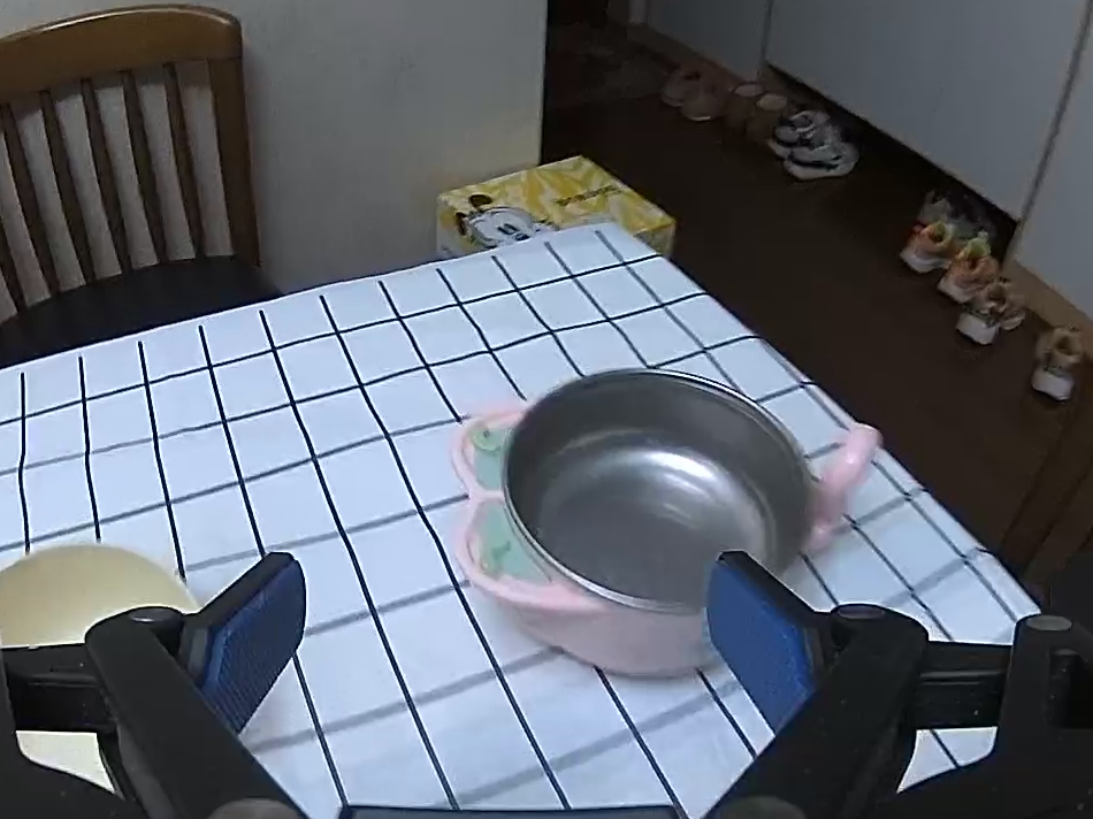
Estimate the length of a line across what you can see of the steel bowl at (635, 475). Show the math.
Actual span ≈ 12.3 cm
Edge pixels: (504, 472), (813, 510)
Span in the image = sqrt((813 - 504)^2 + (510 - 472)^2) = 311 px
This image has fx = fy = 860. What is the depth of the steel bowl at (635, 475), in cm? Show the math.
Depth = focal length * actual span / span in the image = 860 * 12.3 / 311 = 34.0 cm
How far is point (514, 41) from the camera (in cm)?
119.3
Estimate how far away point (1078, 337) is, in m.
1.596
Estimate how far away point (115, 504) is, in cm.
39.0
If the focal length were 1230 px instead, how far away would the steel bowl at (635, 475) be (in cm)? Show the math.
Depth = focal length * actual span / span in the image = 1230 * 12.3 / 311 = 48.6 cm
